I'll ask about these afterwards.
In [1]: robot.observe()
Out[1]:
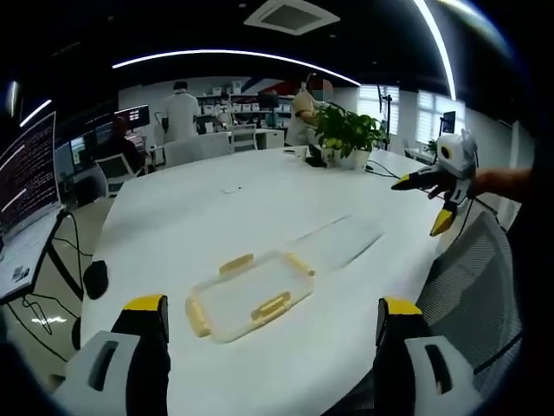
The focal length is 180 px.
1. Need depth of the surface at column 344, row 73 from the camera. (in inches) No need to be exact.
Depth: 177 inches.
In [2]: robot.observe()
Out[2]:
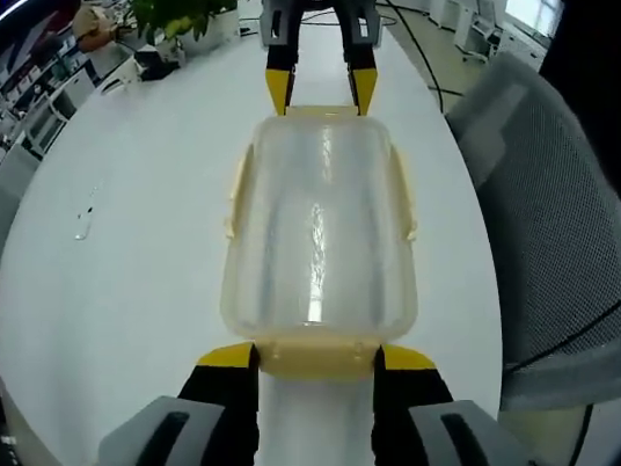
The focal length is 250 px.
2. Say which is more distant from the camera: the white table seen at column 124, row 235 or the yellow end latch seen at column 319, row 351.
Looks like the white table.
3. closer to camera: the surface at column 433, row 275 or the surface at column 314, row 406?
That would be the surface at column 314, row 406.
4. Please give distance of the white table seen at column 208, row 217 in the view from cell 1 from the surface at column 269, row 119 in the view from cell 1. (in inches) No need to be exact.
It comes to 186 inches.
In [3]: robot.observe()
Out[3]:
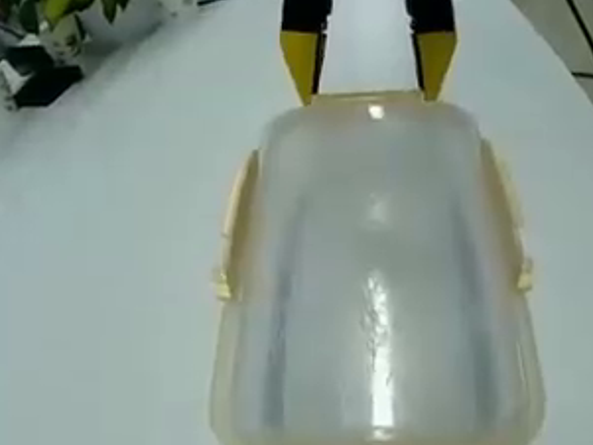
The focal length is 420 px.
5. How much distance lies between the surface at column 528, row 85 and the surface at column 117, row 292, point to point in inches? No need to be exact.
About 15 inches.
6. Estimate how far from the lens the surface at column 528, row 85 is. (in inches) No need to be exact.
Somewhere near 13 inches.
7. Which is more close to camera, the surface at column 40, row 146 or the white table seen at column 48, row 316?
It's the white table seen at column 48, row 316.
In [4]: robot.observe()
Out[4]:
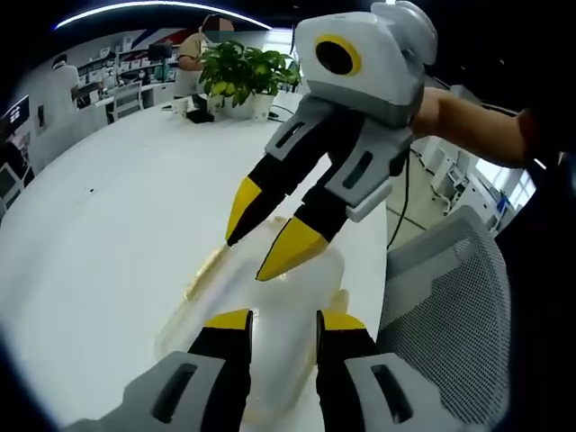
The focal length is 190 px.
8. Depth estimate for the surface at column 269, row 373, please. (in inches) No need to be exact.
The camera is 6 inches from the surface at column 269, row 373.
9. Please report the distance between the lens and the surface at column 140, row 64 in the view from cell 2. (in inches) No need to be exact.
Maybe 21 inches.
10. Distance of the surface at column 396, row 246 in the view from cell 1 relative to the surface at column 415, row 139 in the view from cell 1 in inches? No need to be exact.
Straight line: 209 inches.
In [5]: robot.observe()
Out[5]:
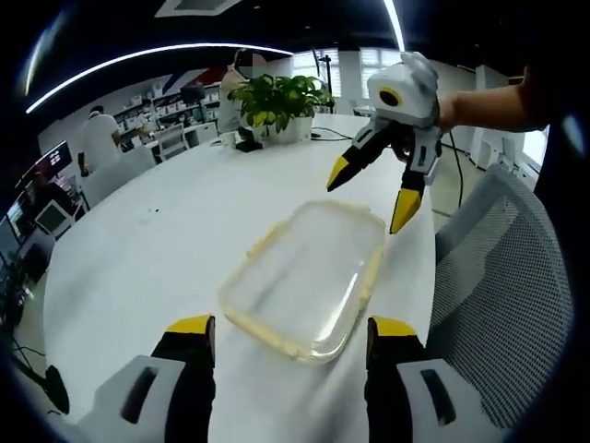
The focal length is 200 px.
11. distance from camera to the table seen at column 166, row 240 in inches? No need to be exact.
The depth is 12 inches.
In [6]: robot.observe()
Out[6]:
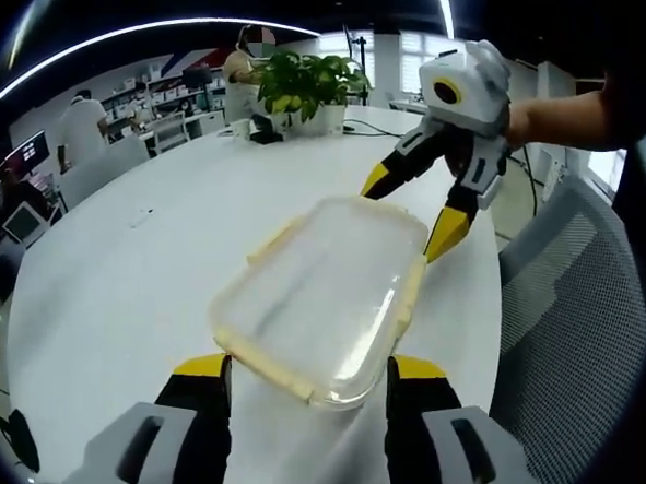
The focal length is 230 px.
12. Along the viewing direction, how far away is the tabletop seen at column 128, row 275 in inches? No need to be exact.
Looks like 9 inches.
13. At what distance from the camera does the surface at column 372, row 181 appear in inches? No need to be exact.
Close to 9 inches.
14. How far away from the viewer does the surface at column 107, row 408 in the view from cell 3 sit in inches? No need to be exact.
8 inches from the camera.
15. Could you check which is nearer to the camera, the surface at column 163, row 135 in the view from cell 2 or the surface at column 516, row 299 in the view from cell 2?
The surface at column 516, row 299 in the view from cell 2 sits closer.
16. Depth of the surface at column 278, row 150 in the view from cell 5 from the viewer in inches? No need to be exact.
The surface at column 278, row 150 in the view from cell 5 sits about 27 inches away.
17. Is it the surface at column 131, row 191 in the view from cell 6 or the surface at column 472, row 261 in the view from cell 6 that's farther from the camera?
Probably the surface at column 131, row 191 in the view from cell 6.
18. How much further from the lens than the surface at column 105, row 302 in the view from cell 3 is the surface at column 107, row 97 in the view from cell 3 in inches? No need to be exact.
About 8 inches.
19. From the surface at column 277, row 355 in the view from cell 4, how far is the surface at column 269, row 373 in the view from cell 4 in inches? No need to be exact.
Around 1 inch.
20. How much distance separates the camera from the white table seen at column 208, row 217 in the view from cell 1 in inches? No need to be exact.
The white table seen at column 208, row 217 in the view from cell 1 sits about 18 inches away.
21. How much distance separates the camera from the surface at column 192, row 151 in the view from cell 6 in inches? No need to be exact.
About 28 inches.
